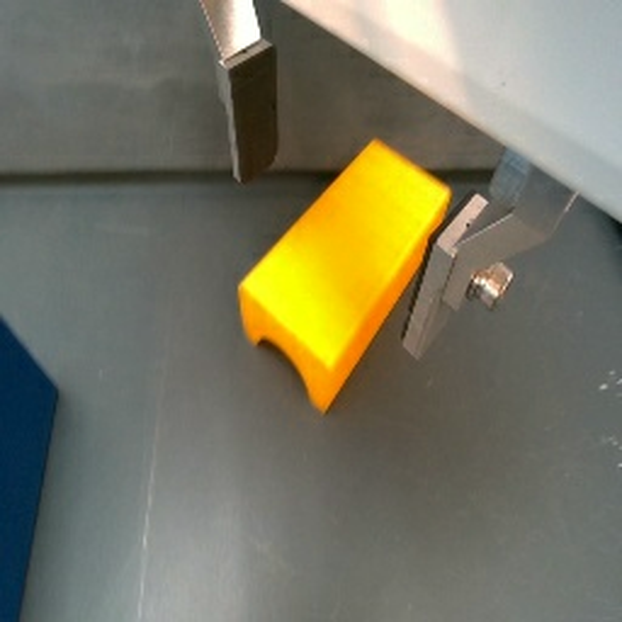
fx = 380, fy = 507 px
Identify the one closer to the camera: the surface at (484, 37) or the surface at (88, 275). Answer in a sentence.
The surface at (484, 37) is in front.
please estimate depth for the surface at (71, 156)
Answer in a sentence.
The surface at (71, 156) sits about 209 mm away.
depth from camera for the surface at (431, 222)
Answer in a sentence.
It's 178 mm away.
